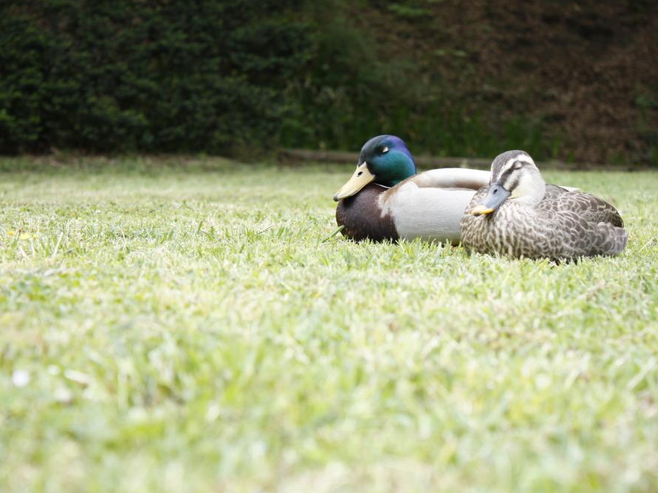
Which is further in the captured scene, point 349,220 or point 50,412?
point 349,220

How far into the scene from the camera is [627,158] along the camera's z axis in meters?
13.2

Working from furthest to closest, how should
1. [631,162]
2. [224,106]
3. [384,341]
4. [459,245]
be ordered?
[631,162] → [224,106] → [459,245] → [384,341]

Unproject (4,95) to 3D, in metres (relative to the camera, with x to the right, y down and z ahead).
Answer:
(-4.34, -2.02, 8.92)

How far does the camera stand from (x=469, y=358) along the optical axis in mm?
1957

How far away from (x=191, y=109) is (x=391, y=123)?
4041mm

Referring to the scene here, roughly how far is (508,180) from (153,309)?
188 centimetres

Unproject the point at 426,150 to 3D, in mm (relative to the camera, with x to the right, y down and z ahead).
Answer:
(1889, -1851, 12710)

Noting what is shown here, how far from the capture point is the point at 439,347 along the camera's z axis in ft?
6.72

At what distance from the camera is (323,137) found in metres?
12.8

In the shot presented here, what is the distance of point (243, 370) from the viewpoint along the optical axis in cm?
177

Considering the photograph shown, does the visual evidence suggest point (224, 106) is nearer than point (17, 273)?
No

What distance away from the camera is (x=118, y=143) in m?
10.4

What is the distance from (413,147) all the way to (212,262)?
399 inches

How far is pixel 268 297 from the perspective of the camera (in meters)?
2.48

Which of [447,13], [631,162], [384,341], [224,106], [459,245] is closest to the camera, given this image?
[384,341]

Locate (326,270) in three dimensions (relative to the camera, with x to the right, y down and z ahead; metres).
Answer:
(-0.01, 0.11, 2.93)

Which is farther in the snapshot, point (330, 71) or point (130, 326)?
point (330, 71)

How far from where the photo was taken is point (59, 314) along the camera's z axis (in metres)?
2.26

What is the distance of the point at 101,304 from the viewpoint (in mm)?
2353

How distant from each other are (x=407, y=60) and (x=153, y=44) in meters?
6.30

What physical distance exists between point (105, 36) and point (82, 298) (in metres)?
8.50

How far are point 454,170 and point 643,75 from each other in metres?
13.5
